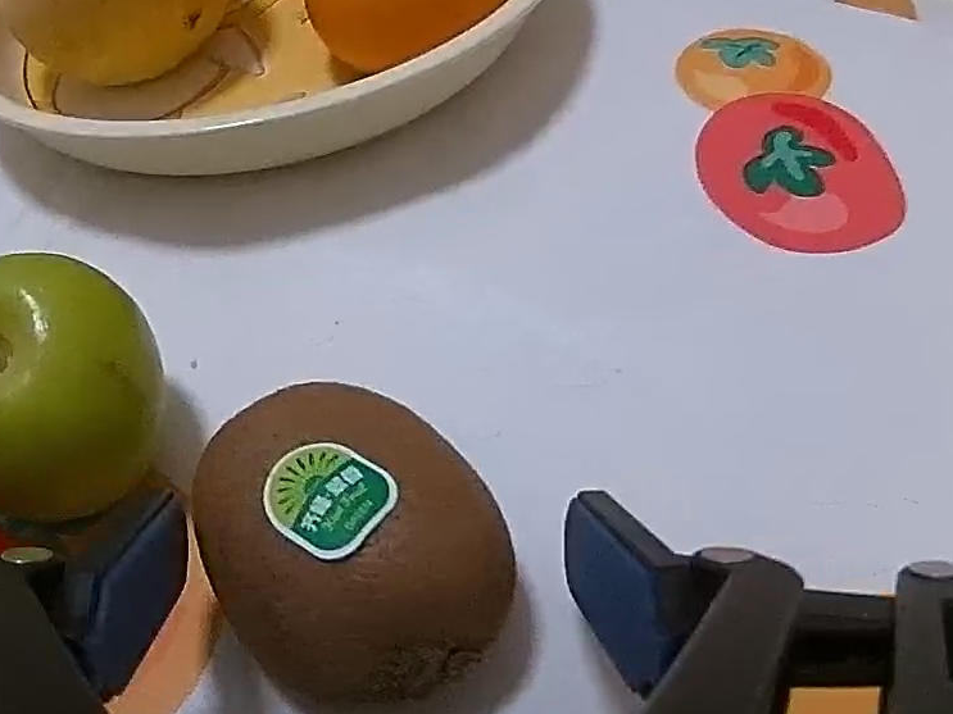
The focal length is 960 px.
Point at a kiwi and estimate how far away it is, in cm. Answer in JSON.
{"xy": [350, 539], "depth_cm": 14.1}
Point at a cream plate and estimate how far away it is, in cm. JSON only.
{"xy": [258, 41], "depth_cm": 29.1}
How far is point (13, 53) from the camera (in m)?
0.296
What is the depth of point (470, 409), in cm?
20.0
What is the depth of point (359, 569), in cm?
13.8
